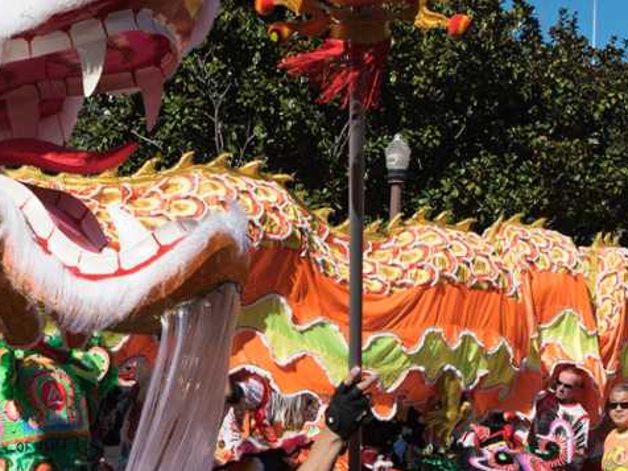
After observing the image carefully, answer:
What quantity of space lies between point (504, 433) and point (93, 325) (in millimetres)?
2961

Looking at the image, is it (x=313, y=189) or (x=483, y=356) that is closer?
(x=483, y=356)

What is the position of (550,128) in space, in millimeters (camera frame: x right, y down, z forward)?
(2820, -1266, 16560)

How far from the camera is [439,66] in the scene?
1501cm

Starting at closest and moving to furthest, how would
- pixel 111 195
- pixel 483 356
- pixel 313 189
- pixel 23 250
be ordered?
pixel 23 250 → pixel 111 195 → pixel 483 356 → pixel 313 189

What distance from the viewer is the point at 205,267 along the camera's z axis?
3.07 m

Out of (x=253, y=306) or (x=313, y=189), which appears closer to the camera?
(x=253, y=306)

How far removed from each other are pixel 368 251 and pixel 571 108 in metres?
10.6

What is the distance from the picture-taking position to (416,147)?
1527 centimetres

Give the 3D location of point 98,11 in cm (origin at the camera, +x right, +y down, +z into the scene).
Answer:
(-50, -52, 307)

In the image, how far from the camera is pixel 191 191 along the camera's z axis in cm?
551

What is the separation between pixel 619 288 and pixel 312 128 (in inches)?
268

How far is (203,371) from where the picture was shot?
332 cm

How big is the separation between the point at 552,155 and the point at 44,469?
1259cm

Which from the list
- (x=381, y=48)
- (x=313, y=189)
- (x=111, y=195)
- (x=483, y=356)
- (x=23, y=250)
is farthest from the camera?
(x=313, y=189)

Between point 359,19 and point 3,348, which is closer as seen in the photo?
point 359,19

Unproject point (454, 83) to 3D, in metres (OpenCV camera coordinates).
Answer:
(1.57, -1.70, 15.52)

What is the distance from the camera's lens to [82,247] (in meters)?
3.01

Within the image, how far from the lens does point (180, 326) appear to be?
3244 mm

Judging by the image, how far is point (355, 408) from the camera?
9.16 feet

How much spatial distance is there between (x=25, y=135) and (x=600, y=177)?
45.3ft

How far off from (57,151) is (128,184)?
85.9 inches

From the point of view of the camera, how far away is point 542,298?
751 cm
